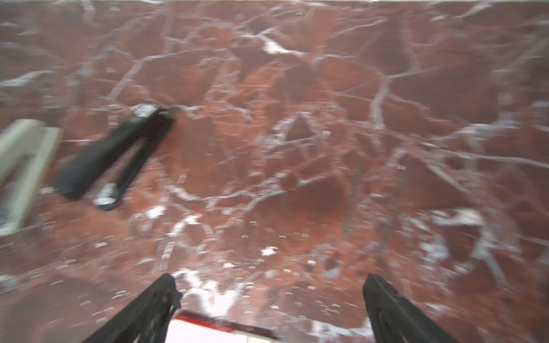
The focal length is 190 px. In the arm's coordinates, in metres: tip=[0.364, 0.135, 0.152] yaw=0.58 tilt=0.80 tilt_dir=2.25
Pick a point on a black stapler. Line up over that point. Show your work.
Black stapler: at (147, 125)
Spot straight below the gripper: (278, 259)
Gap right in the image ≈ -0.169 m
Gap up in the image ≈ 0.157 m
Image right, in the arm's axes = (cos(yaw), sin(yaw)) = (cos(0.58), sin(0.58)) = (0.836, 0.548)
Image up, in the arm's axes = (-sin(yaw), cos(yaw)) = (-0.548, 0.836)
Move = gap right × image right + gap up × image up = -0.169 × (0.836, 0.548) + 0.157 × (-0.548, 0.836) = (-0.227, 0.039) m
Target = tip + move = (0.364, 0.135) + (-0.227, 0.039) = (0.137, 0.174) m
Distance to move = √((-0.227)² + 0.039²) = 0.230 m
Already lined up (within 0.02 m)? 0.230 ≥ 0.02, so no
